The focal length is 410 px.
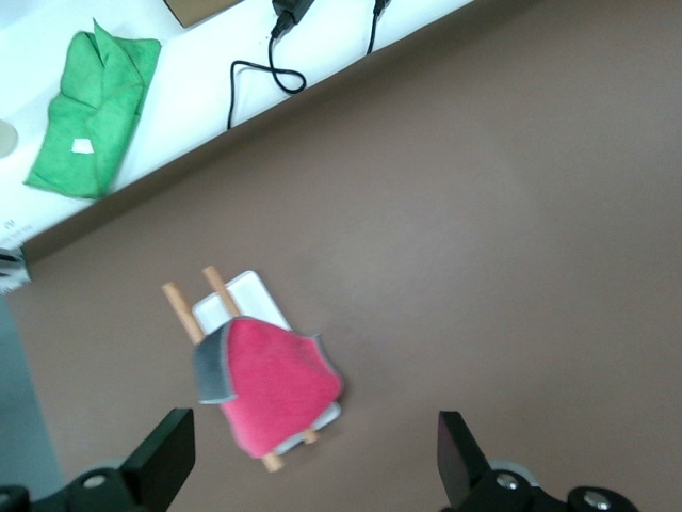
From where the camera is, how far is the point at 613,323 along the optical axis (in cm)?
53.4

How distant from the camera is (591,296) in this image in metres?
0.543

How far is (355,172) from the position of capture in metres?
0.608

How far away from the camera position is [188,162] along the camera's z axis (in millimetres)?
638

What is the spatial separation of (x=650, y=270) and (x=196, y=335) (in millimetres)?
580

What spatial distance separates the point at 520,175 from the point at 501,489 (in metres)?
0.554

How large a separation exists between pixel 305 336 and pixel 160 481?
45.3 cm

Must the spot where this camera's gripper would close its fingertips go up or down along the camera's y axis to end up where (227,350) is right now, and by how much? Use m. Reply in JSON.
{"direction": "down", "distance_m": 0.035}

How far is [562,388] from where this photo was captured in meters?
0.528

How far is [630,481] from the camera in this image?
50.2 cm

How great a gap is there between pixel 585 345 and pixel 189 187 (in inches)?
23.74

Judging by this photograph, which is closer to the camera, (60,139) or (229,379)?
(229,379)

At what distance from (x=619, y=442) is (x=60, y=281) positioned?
81.2cm

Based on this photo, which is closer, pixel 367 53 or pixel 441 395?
pixel 441 395

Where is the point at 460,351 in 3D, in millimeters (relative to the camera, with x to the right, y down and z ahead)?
(155, 121, 549)

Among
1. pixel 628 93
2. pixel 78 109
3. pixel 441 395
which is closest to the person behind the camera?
pixel 441 395

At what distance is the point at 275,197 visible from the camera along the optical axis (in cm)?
61.4

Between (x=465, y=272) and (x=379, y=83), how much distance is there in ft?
1.026

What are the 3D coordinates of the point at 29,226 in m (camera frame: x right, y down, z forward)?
(-0.500, -0.054, 0.649)

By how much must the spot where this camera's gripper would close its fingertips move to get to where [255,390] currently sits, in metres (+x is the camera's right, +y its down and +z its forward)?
(-0.086, 0.078, 0.281)

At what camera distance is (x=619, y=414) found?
51.5 cm

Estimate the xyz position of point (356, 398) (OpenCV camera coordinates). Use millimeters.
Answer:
(16, 185, 554)

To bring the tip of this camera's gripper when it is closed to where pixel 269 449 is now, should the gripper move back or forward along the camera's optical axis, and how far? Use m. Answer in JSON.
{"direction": "forward", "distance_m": 0.269}

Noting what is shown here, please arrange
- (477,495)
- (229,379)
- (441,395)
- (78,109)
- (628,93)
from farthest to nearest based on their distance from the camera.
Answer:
(78,109), (628,93), (441,395), (229,379), (477,495)

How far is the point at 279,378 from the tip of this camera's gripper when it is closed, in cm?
31.5

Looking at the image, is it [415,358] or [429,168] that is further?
[429,168]

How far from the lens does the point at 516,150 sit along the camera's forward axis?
587 millimetres
